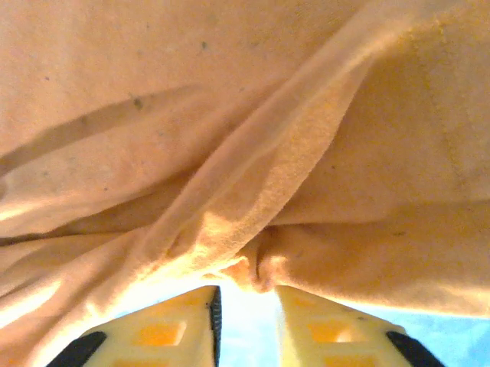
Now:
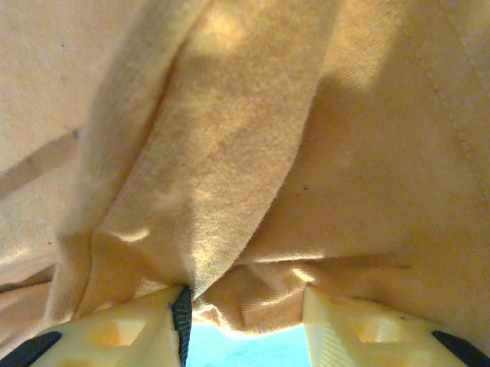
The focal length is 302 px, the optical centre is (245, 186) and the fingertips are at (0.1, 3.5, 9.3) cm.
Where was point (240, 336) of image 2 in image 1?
[249, 290]
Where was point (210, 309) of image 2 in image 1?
[238, 262]
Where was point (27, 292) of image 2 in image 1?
[50, 243]
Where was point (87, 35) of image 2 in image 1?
[172, 23]
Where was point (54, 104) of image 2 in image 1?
[124, 73]
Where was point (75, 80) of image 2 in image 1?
[150, 56]
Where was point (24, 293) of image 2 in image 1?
[49, 244]
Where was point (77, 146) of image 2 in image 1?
[137, 112]
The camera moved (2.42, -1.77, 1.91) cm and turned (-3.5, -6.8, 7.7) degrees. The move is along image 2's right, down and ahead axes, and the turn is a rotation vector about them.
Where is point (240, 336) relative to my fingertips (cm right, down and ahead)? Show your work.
Match in image 1: (249, 290)
Lens distortion: small
Without the rotation = (249, 290) rotated by (3.5, 6.8, -7.7) degrees = (297, 267)
Parallax in y = 267 - 336 = -69 px
Pixels from centre = 267 - 186 = 81 px
Depth = (focal length * move down - pixels from centre * move ahead) / parallax = (302 * (-1.77) - 81 * 1.91) / (-69) = (-534.54 - 154.71) / (-69) = -689.25 / (-69) = 10.0 cm
Right of the camera = (x - centre x) * depth / focal length = (240 - 245) * 10.0 / 302 = -0.2 cm
Down from the camera = (y - centre y) * depth / focal length = (336 - 186) * 10.0 / 302 = 5.0 cm
From the fingertips = (right, down, depth) - fingertips = (-0.2, 5.0, 10.0) - (0.1, 3.5, 9.3) = (-0.3, 1.5, 0.7) cm
Would closing now pinch that exact spot? maybe
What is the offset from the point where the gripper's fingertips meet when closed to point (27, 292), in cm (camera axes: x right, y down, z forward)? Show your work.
Match in image 1: (50, 243)
Lens distortion: small
Without the rotation = (50, 243) rotated by (3.5, 6.8, -7.7) degrees = (106, 242)
Parallax in x = 106 - 27 = 79 px
Pixels from centre = 106 - 245 = -139 px
Depth = (focal length * move right - pixels from centre * move ahead) / parallax = (302 * 2.42 - (-139) * 1.91) / 79 = (730.84 - (-265.49)) / 79 = 996.33 / 79 = 12.6 cm
Right of the camera = (x - centre x) * depth / focal length = (27 - 245) * 12.6 / 302 = -9.1 cm
Down from the camera = (y - centre y) * depth / focal length = (292 - 186) * 12.6 / 302 = 4.4 cm
From the fingertips = (right, down, depth) - fingertips = (-9.1, 4.4, 12.6) - (0.1, 3.5, 9.3) = (-9.2, 0.9, 3.3) cm
Would closing now pinch that exact spot? no
